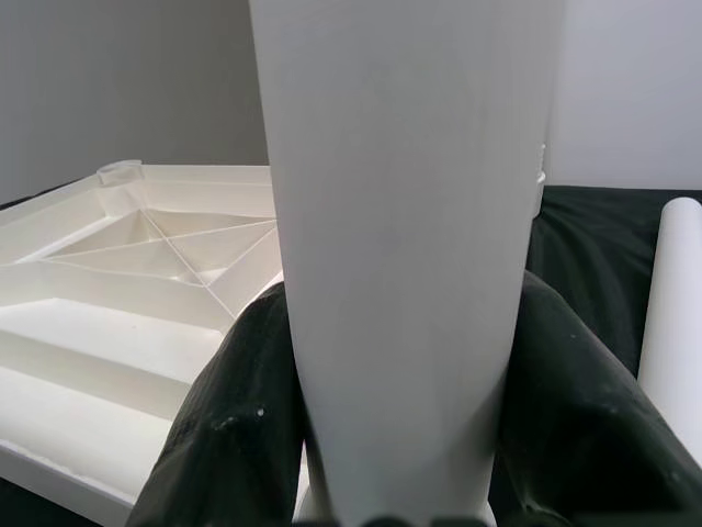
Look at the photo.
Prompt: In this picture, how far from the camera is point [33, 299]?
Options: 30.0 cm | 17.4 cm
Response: 30.0 cm

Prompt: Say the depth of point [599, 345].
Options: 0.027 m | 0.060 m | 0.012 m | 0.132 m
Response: 0.060 m

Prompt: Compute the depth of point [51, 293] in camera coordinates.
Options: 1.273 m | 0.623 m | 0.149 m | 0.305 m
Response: 0.305 m

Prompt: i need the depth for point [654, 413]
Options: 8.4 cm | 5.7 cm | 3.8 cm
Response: 5.7 cm

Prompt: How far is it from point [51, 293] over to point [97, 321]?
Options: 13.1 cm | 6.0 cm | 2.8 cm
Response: 6.0 cm

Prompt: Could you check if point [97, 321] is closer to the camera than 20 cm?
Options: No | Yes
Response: No

